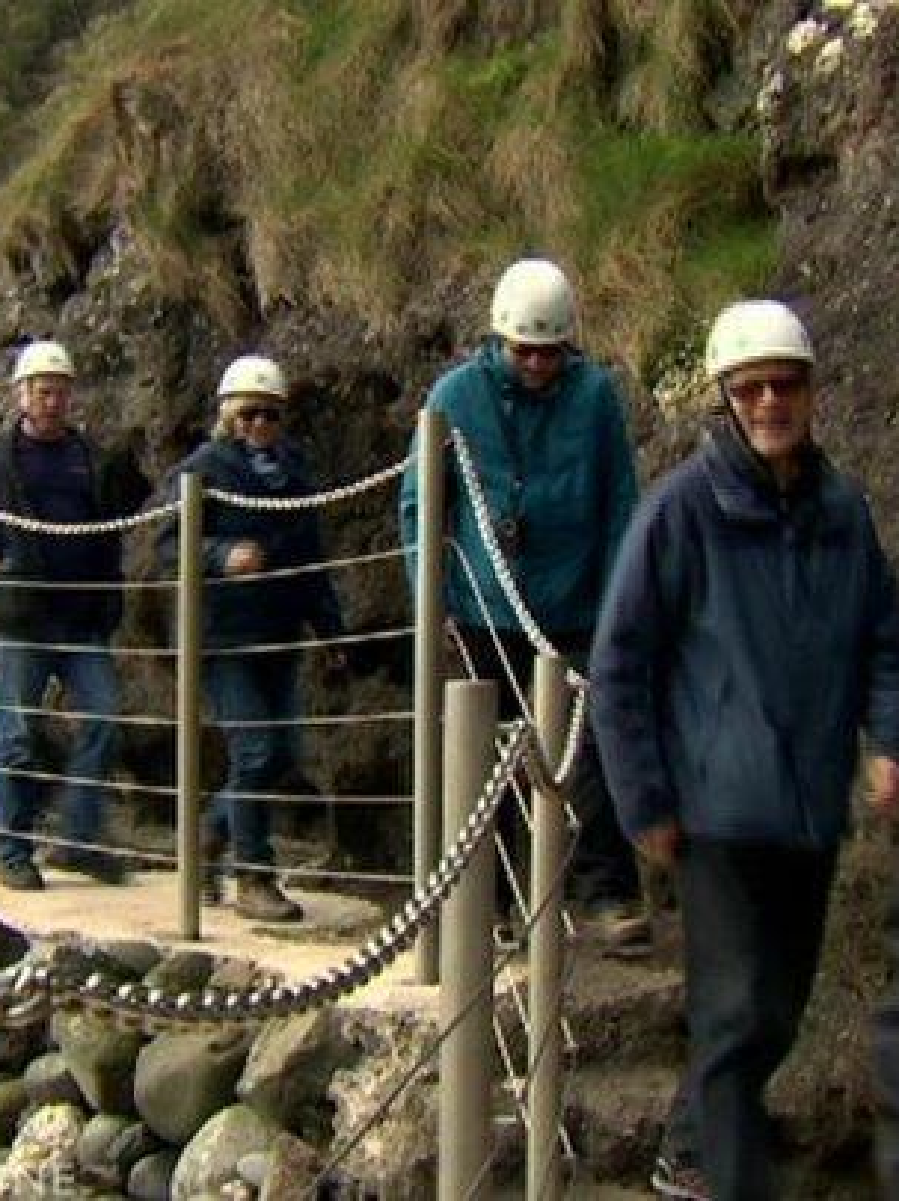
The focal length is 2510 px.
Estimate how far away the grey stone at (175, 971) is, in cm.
732.2
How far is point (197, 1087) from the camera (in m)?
6.81
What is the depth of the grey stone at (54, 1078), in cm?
735.7
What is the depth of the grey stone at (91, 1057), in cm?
709.0
